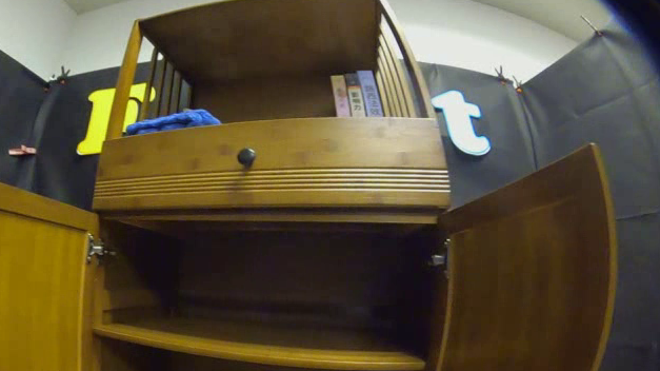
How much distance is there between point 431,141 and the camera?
48.8 centimetres

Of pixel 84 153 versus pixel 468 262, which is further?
pixel 84 153

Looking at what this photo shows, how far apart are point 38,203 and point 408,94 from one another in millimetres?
661

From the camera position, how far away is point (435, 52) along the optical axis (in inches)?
56.44

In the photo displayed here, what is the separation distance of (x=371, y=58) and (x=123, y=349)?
1020mm

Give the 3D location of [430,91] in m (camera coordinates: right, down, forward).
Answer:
(0.386, -0.382, 1.153)

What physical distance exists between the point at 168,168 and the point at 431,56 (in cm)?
130.1

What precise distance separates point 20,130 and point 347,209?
1.232m

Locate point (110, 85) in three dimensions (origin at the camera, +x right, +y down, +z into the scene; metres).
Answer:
(-0.793, -0.481, 1.059)

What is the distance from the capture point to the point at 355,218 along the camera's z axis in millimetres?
464

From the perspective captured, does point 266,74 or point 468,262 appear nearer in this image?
point 468,262

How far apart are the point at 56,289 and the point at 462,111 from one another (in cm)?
124.6

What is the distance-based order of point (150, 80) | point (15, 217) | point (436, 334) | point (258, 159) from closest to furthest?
point (15, 217) → point (436, 334) → point (258, 159) → point (150, 80)

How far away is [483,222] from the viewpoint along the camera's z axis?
34.0 cm

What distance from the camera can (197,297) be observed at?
76.1cm

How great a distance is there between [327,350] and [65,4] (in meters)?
2.678

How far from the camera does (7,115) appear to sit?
78.8 centimetres

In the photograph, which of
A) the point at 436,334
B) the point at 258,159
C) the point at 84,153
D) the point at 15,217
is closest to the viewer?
the point at 15,217

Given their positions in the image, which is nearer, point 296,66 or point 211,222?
point 211,222

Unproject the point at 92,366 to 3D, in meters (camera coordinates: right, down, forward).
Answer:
(-0.372, 0.342, 0.378)

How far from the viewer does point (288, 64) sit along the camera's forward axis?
936 mm

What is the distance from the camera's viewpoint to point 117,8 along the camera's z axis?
5.601ft

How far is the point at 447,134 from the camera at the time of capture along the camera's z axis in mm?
1078
